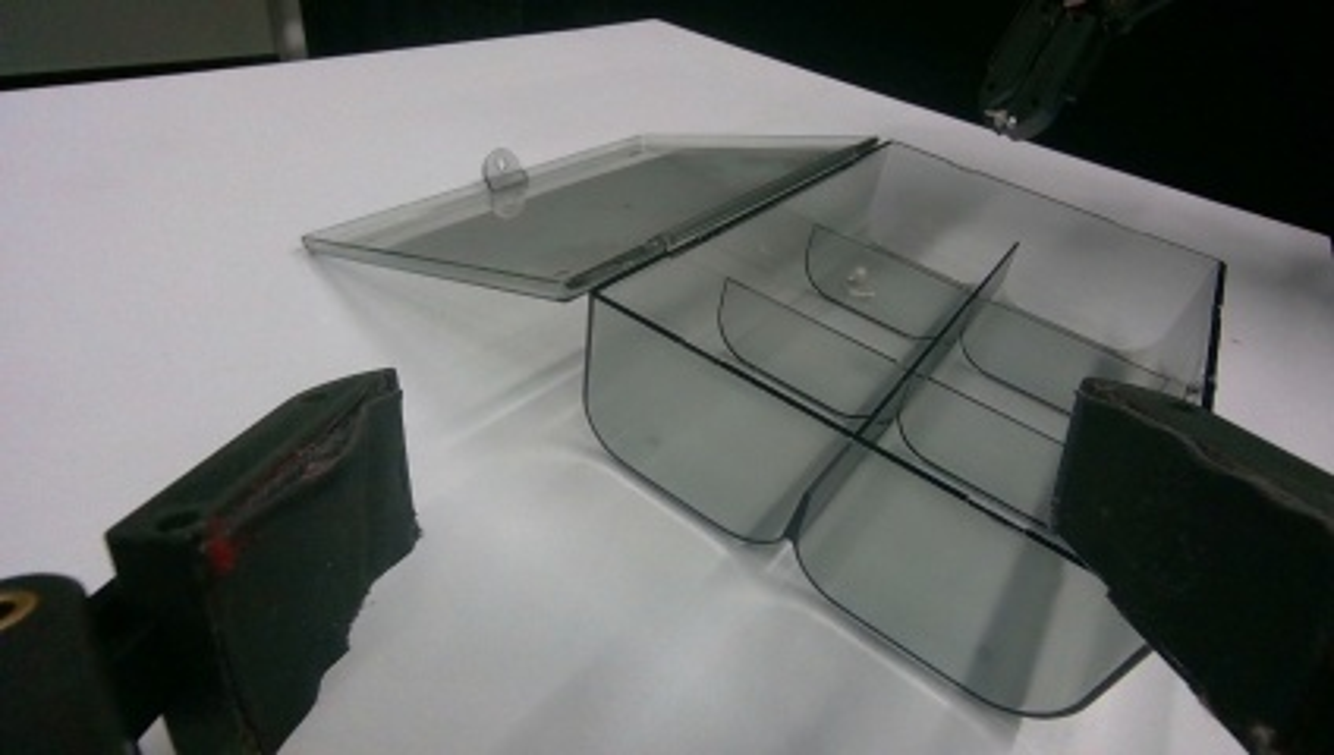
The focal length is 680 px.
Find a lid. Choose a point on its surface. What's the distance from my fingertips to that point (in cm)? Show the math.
Where the fingertips would meet: at (729, 417), depth ~ 11.2 cm
Lid: at (561, 224), depth ~ 26.0 cm
Forward = object depth - fingertip depth = 26.0 - 11.2 = 14.8 cm
Right of the fingertips ~ -5.0 cm
Down from the fingertips ~ -6.5 cm
Straight-line distance = sqrt(forward**2 + right**2 + down**2) = sqrt(14.8**2 + (-5.0)**2 + (-6.5)**2) = 16.9 cm
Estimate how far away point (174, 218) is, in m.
0.231
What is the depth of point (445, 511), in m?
0.152
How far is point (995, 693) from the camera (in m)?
0.130
